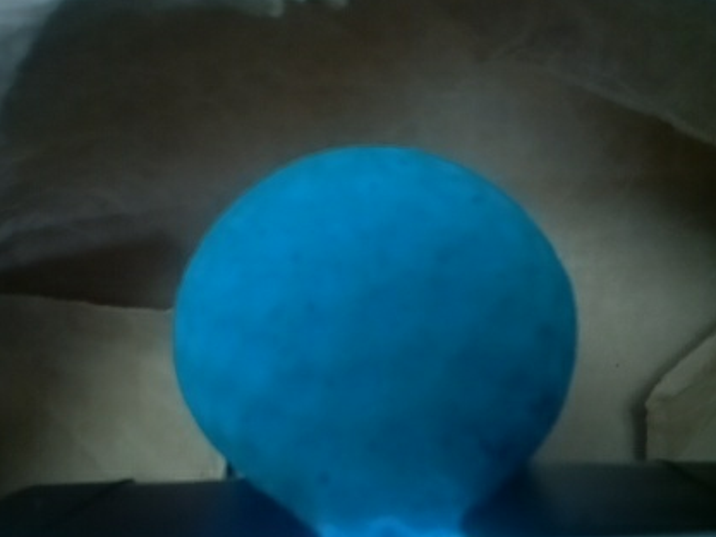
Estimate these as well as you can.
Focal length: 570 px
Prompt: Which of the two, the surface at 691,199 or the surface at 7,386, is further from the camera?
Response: the surface at 7,386

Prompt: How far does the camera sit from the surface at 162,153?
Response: Close to 0.131 m.

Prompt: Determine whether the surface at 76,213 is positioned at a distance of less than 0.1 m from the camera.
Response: Nope

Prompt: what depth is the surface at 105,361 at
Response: It's roughly 0.149 m from the lens.

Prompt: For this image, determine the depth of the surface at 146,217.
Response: Approximately 0.147 m.

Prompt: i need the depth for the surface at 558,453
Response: The camera is 0.133 m from the surface at 558,453.

